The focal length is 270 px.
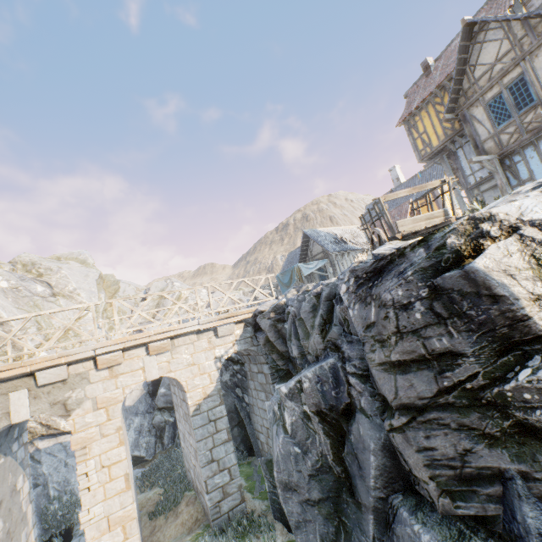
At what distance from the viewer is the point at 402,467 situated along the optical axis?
16.1ft

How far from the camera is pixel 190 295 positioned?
31.3 meters

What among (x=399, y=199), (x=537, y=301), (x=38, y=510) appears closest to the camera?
(x=537, y=301)

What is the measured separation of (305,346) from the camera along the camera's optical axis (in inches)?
289

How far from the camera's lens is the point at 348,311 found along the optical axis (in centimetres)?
589

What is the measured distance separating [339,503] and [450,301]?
513 centimetres

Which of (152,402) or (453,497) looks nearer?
(453,497)

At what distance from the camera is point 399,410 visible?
14.9 feet

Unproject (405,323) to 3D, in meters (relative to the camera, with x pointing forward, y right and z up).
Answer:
(4.51, 2.23, -0.88)

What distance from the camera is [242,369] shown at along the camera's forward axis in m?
12.3

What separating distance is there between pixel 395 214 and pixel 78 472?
25.7 meters

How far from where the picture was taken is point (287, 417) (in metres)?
6.93

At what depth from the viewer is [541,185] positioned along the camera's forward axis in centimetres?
421

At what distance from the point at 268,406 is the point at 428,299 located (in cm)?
822

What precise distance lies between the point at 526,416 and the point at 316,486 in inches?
185

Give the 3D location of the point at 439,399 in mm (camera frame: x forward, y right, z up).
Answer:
(4164, 2583, -1971)

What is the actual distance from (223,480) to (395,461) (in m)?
6.09

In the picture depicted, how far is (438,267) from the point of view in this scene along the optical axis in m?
4.24

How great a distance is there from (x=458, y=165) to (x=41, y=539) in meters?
29.2

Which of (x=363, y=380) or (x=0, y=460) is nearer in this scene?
(x=363, y=380)

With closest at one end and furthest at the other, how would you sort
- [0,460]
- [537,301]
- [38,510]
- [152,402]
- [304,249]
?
[537,301]
[0,460]
[38,510]
[152,402]
[304,249]

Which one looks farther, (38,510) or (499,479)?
(38,510)

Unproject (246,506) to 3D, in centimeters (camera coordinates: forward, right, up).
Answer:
(862, -80, -751)
